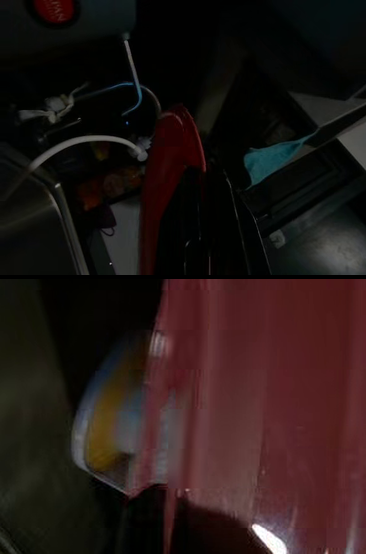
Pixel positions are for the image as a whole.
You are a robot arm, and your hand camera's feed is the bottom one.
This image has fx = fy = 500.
Prompt: Checking: how far is the surface at (224, 401) from my camera right now?
A) 19.8 centimeters B) 10.5 centimeters
Response: B)

Prompt: How far are the surface at (193, 496) and the plate at (292, 441) from each other?
A) 8.3 centimeters B) 1.9 centimeters C) 3.9 centimeters
Response: C)

Prompt: How distant is the surface at (234, 534) from the surface at (215, 372)?
A) 2.7 centimeters B) 4.2 centimeters
Response: B)

Prompt: Which one is deeper in the image, the plate at (292, 441) or the surface at (201, 445)?
A) the surface at (201, 445) B) the plate at (292, 441)
Response: A)

Prompt: Please determine whether the surface at (215, 372) is closer to the camera than the surface at (207, 542).
A) No B) Yes
Response: A)

Prompt: ok so the surface at (234, 534) and the surface at (193, 496), which one is further away from the camera in this shot
A) the surface at (234, 534) B) the surface at (193, 496)
Response: B)

Prompt: Depth estimate for the surface at (358, 482), please.
A) 6.4 centimeters B) 2.0 centimeters C) 3.6 centimeters
Response: A)

